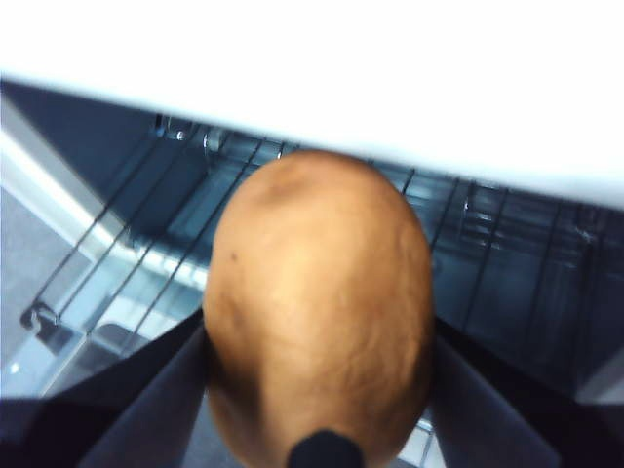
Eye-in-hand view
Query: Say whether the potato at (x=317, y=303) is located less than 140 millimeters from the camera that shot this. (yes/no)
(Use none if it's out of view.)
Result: yes
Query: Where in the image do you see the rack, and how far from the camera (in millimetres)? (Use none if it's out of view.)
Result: (x=124, y=285), 256 millimeters
